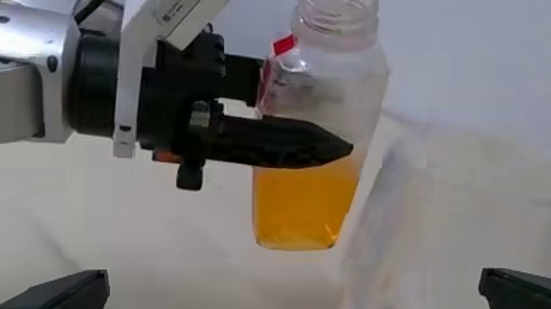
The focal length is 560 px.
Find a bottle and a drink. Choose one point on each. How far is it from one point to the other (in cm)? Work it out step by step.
Bottle: pixel (326, 72), depth ≈ 26.7 cm
Drink: pixel (285, 222), depth ≈ 32.7 cm
Difference across the image ≈ 7.2 cm
Depth difference = 32.7 - 26.7 = 6.0 cm
Total distance = sqrt(difference across the image^2 + depth difference^2) = sqrt(7.2^2 + 6.0^2) = 9.4 cm
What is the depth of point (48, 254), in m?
0.392
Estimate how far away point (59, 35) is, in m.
0.256
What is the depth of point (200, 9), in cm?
23.9
